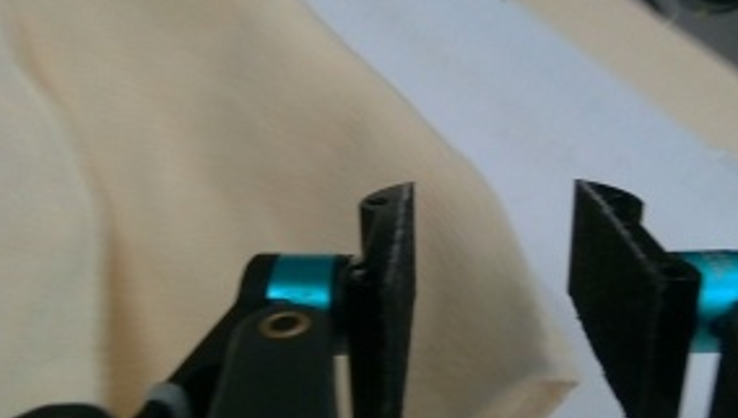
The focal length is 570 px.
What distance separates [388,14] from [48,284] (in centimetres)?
20.6

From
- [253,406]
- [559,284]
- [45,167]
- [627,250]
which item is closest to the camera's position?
[253,406]

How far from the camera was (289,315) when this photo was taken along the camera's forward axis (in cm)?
6.9

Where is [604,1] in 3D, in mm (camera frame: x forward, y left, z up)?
(307, -134, 119)

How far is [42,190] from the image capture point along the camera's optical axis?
257 mm

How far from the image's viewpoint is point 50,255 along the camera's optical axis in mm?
241

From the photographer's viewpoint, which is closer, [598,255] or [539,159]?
[598,255]

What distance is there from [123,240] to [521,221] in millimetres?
163

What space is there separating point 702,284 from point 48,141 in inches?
10.88

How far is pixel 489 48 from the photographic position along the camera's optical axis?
0.293 meters

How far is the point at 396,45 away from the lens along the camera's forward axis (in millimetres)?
298

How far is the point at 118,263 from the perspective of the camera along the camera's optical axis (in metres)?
0.232

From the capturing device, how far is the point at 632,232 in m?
0.081

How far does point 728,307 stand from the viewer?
67mm

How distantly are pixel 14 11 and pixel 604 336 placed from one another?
1.104 ft

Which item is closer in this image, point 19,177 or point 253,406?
point 253,406

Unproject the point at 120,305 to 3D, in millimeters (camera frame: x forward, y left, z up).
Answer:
(225, 92, -36)

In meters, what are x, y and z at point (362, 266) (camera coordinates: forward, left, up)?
(0.078, 0.001, -0.008)

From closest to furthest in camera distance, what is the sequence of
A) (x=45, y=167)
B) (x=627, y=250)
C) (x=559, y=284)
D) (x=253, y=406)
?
(x=253, y=406), (x=627, y=250), (x=559, y=284), (x=45, y=167)

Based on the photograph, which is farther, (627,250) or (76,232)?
(76,232)

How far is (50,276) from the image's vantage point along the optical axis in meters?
0.236

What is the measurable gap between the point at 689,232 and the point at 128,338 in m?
0.230

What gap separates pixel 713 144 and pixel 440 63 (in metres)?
0.140
